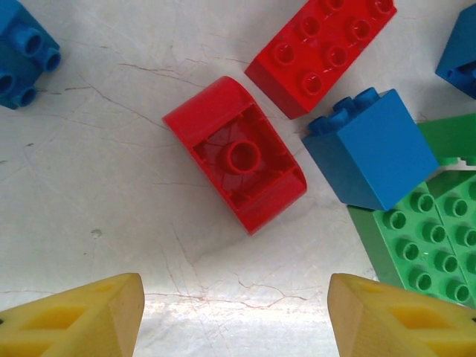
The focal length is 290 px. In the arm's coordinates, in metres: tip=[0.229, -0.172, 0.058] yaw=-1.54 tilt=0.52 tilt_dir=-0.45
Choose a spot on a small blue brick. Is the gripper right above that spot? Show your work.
Small blue brick: pixel (369, 149)
Spot straight below the gripper: (212, 257)
Error right in the picture ≈ 0.056 m
Error up in the picture ≈ 0.046 m
Picture right, in the arm's axes = (cos(yaw), sin(yaw)) = (cos(-1.54), sin(-1.54)) = (0.031, -1.000)
Picture up, in the arm's axes = (-sin(yaw), cos(yaw)) = (1.000, 0.031)
Move = error right · picture right + error up · picture up = 0.056 · (0.031, -1.000) + 0.046 · (1.000, 0.031) = (0.048, -0.055) m
Target = tip + move = (0.229, -0.172) + (0.048, -0.055) = (0.277, -0.227) m
Distance to move = √(0.048² + (-0.055)²) = 0.073 m
Lined up (within 0.02 m)? 0.073 ≥ 0.02, so no
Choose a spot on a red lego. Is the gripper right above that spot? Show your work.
Red lego: pixel (222, 126)
Spot straight below the gripper: (212, 257)
Error right in the picture ≈ 0.001 m
Error up in the picture ≈ 0.055 m
Picture right, in the arm's axes = (cos(yaw), sin(yaw)) = (cos(-1.54), sin(-1.54)) = (0.031, -1.000)
Picture up, in the arm's axes = (-sin(yaw), cos(yaw)) = (1.000, 0.031)
Move = error right · picture right + error up · picture up = 0.001 · (0.031, -1.000) + 0.055 · (1.000, 0.031) = (0.055, 0.001) m
Target = tip + move = (0.229, -0.172) + (0.055, 0.001) = (0.284, -0.171) m
Distance to move = √(0.055² + 0.001²) = 0.055 m
Lined up (within 0.02 m)? 0.055 ≥ 0.02, so no
